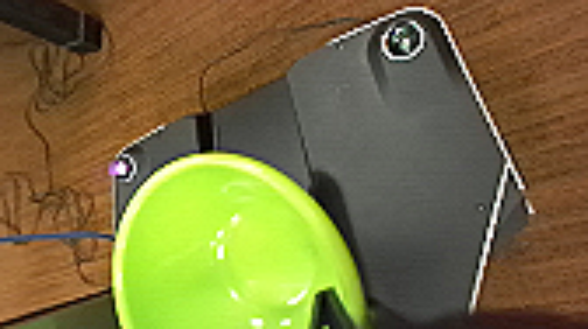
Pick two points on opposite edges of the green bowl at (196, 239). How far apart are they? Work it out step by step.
True size ≈ 10.3 cm
Edges: (117, 239), (341, 239)
Size in the image = 341 - 117 = 224 px
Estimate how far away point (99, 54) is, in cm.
103.3
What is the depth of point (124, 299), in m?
0.142
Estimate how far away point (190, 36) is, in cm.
89.5
